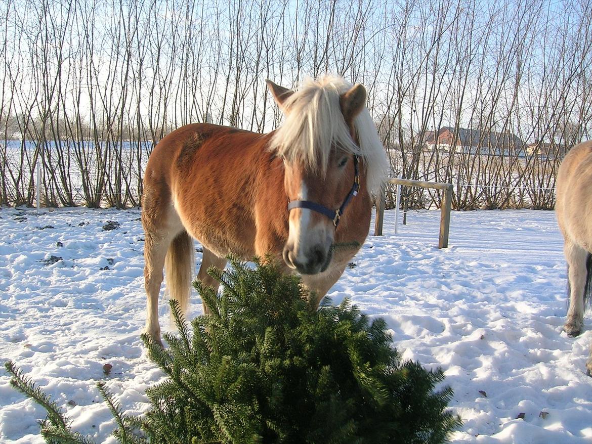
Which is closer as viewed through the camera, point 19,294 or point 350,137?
point 350,137

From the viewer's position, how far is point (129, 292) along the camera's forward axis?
15.4 feet

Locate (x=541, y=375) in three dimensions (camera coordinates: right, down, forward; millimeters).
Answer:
(1660, 1038, 2809)

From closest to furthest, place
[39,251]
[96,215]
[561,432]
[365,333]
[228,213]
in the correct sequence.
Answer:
[365,333], [561,432], [228,213], [39,251], [96,215]

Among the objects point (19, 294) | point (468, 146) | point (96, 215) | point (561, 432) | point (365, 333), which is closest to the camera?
point (365, 333)

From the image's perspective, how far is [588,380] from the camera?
9.17 feet

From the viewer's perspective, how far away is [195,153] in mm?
3525

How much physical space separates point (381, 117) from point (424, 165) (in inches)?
74.8

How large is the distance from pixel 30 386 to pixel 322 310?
3.08 ft

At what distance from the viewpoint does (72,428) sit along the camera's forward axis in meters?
2.22

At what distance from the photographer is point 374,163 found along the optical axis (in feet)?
8.01

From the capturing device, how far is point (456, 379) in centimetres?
274

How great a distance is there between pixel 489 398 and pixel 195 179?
2550 millimetres

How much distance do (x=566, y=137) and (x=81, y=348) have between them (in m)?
14.2

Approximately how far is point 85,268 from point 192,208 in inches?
121

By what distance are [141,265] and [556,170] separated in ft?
41.1

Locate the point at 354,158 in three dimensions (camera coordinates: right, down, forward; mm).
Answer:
(320, -348, 2277)

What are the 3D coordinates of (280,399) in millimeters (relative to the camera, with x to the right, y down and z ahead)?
(-39, 454, 1061)

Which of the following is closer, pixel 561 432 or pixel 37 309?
pixel 561 432

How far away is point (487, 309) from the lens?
4.05 metres

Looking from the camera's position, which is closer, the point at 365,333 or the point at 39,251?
the point at 365,333

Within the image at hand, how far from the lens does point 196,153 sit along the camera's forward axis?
351 centimetres

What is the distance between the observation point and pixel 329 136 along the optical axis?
2.09 metres
